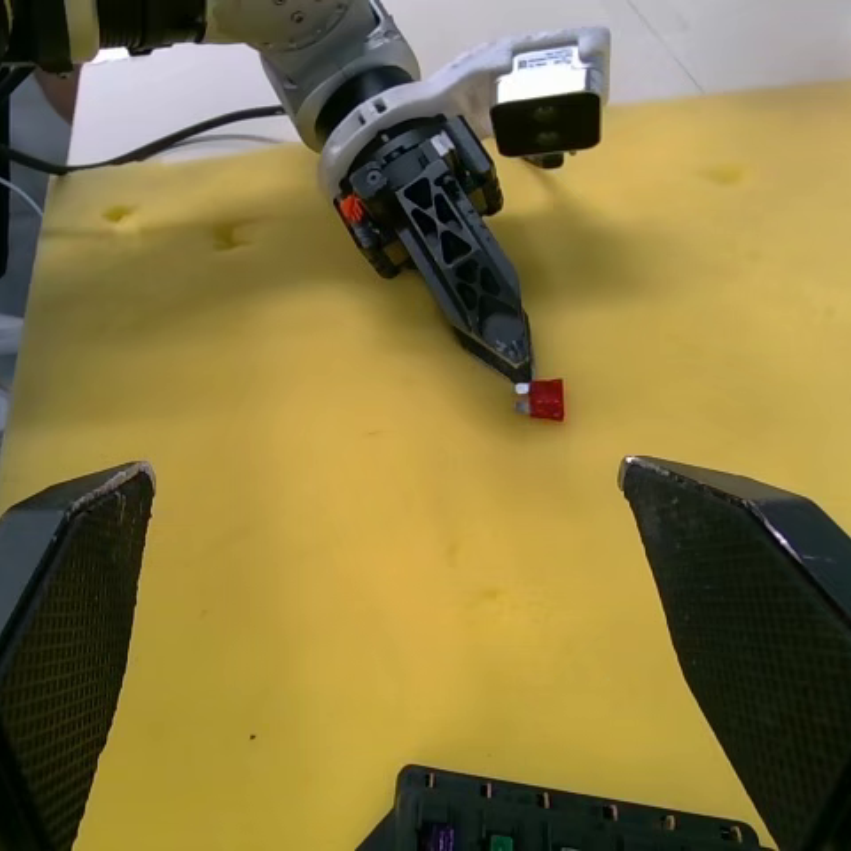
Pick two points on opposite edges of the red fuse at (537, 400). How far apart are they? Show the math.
Actual size ≈ 1.6 cm
Edge pixels: (518, 400), (562, 400)
Size in pixels = 562 - 518 = 44 px
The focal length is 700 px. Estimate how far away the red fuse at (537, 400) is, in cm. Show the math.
Distance = focal length · actual size / size in pixels = 700 · 1.6 / 44 = 25.5 cm
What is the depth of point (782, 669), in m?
0.069
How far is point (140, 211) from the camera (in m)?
0.363
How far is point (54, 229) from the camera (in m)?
0.354
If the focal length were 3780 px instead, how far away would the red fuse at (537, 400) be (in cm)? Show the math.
Distance = focal length · actual size / size in pixels = 3780 · 1.6 / 44 = 137.5 cm
